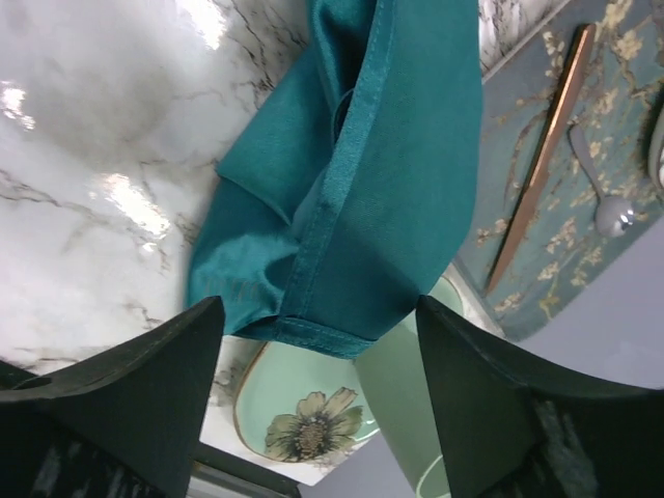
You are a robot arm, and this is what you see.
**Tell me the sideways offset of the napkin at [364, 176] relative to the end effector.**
1.6 cm to the right

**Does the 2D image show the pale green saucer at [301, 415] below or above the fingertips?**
below

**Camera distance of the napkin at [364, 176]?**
13.2 cm

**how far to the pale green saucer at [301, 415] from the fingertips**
21.8 cm

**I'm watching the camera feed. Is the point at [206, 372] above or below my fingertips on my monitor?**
below

